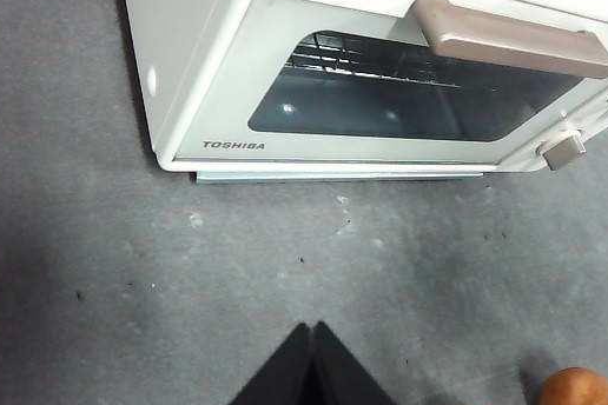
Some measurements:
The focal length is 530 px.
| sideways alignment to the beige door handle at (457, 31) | Right: 6.4 cm |
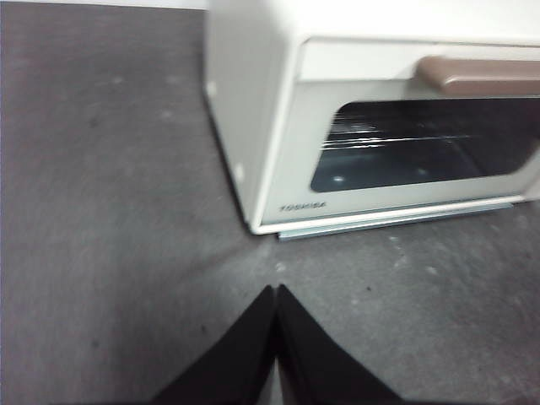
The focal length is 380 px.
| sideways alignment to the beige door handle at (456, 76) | Right: 9.8 cm |
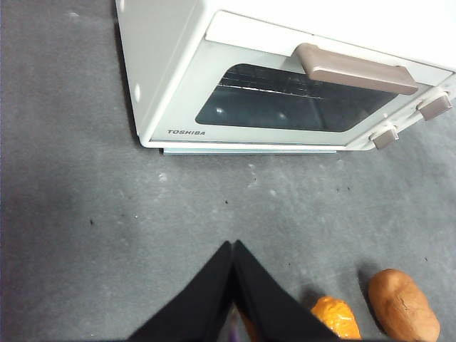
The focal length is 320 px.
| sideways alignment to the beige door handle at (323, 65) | Right: 6.6 cm |
